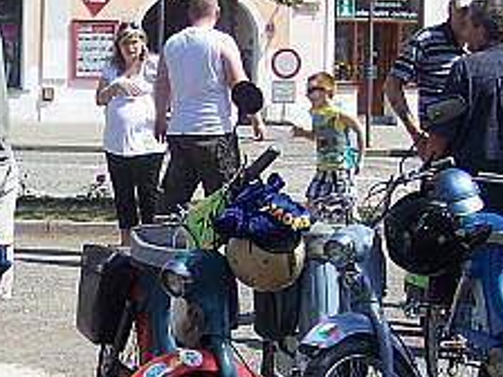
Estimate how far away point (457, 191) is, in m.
7.523
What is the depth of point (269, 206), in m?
6.027
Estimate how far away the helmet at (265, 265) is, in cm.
612.9
